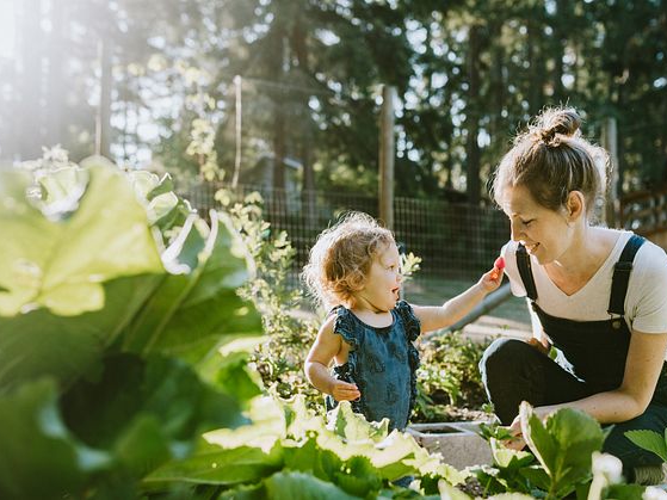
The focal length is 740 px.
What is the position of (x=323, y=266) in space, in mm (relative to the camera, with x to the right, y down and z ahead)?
(-37, 65, 2898)

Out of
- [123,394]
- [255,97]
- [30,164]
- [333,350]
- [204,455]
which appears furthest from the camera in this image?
[255,97]

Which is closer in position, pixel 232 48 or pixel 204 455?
pixel 204 455

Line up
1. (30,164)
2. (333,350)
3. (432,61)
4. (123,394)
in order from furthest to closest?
(432,61)
(30,164)
(333,350)
(123,394)

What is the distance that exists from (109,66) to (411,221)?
9.91ft

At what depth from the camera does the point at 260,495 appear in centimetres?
59

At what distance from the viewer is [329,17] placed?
1833cm

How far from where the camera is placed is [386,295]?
2.75 metres

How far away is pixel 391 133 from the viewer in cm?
544

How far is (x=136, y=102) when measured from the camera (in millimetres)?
19720

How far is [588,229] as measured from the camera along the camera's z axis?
7.78 ft

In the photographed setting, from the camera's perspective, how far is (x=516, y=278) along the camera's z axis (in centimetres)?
255

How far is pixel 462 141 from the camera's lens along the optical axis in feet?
70.9

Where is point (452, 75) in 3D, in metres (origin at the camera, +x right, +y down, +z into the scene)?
(3.61, -5.26, 22.27)

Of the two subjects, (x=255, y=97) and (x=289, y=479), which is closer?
(x=289, y=479)

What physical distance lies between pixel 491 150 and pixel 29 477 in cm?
2011

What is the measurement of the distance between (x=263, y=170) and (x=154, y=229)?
19.4 m

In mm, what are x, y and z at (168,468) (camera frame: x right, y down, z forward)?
(-128, 170, 582)

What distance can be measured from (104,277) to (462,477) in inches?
20.8

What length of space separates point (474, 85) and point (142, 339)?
911 inches

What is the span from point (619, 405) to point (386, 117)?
383 centimetres

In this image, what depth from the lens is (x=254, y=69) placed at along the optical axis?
705 inches
